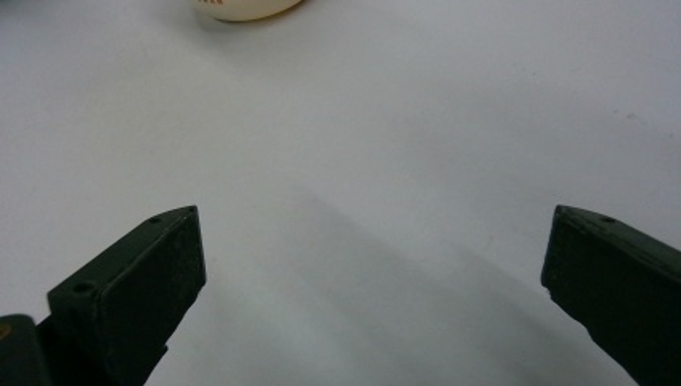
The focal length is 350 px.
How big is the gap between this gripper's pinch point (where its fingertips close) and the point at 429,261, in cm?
3.3

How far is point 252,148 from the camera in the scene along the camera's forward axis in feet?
0.542

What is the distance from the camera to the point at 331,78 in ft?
0.589

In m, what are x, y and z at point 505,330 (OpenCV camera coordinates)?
(0.053, 0.044, 0.111)

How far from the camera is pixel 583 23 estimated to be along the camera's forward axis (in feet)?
0.555

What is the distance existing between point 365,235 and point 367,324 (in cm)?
3.2

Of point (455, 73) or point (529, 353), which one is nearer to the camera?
point (529, 353)

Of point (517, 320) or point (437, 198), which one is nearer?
point (517, 320)

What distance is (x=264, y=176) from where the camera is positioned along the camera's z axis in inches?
6.16

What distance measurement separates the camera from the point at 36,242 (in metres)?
0.160

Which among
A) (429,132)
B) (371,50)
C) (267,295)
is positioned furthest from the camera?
(371,50)

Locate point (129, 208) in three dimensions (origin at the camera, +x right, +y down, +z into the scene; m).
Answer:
(-0.097, 0.007, 0.161)

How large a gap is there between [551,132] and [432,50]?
0.232 feet

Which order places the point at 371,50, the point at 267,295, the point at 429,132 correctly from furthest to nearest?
the point at 371,50 → the point at 429,132 → the point at 267,295

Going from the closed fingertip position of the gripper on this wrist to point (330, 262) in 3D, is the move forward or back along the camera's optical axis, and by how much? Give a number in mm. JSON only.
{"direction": "forward", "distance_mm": 20}

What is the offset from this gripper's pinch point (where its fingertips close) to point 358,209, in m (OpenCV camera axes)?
(-0.001, 0.000, 0.028)

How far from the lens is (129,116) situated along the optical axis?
7.53 inches

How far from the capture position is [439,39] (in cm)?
18.0

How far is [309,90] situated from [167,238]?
0.123 meters

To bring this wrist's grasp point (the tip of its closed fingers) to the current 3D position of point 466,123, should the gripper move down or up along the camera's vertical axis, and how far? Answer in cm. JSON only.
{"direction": "up", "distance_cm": 3.7}

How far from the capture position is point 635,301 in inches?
2.54

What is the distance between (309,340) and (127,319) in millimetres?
70

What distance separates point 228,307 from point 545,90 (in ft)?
0.527

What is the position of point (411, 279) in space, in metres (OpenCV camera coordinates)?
(0.026, 0.031, 0.124)

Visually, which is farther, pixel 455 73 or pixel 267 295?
pixel 455 73

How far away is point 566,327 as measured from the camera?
109 mm

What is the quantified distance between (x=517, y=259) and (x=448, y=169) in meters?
0.043
